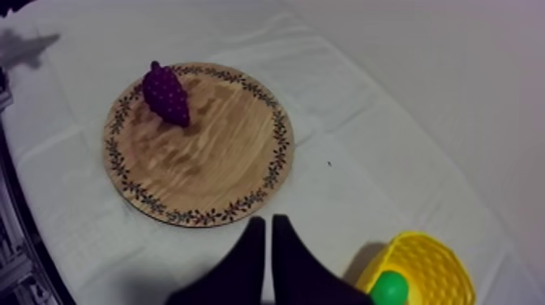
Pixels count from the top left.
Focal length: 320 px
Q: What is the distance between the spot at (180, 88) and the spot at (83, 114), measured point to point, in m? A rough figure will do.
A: Around 0.17m.
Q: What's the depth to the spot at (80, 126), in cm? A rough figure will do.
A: It's about 43cm away.
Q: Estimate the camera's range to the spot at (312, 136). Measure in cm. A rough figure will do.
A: It's 54cm away.
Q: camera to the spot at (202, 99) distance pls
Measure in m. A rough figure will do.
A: About 0.52m.
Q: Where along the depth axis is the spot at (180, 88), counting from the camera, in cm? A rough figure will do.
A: The spot at (180, 88) sits about 47cm away.
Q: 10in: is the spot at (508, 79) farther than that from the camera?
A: yes
